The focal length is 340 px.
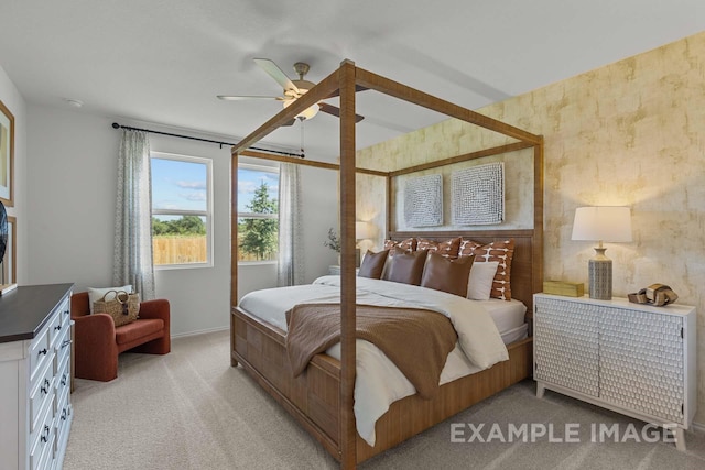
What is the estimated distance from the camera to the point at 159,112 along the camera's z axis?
3.72 m

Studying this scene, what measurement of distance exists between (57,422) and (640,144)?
13.7 feet

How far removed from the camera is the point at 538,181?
10.1 feet

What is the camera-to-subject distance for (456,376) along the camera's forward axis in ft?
7.47

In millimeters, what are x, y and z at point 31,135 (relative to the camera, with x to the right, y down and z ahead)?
(-3283, -1014, 3482)

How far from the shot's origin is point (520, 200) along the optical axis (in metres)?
3.35

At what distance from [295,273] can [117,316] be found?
2330mm

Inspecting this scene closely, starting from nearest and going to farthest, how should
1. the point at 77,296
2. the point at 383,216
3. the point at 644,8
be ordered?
the point at 644,8 → the point at 77,296 → the point at 383,216

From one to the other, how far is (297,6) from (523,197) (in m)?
2.58

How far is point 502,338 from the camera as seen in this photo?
2.81 meters

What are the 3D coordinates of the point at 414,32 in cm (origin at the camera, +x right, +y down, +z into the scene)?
(41, -134, 225)

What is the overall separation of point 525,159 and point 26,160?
4982mm

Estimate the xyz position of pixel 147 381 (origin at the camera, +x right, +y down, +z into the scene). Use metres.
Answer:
(-1.84, 1.31, 3.05)

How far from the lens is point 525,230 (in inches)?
127

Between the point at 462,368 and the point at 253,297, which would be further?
the point at 253,297

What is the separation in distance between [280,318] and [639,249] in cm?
280

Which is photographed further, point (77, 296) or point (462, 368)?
point (77, 296)

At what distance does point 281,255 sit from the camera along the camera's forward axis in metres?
5.12

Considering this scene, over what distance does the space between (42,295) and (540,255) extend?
145 inches

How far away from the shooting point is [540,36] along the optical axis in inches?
91.0

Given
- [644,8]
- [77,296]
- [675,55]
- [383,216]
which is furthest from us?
[383,216]

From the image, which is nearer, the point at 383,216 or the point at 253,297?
the point at 253,297

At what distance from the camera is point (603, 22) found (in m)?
2.16
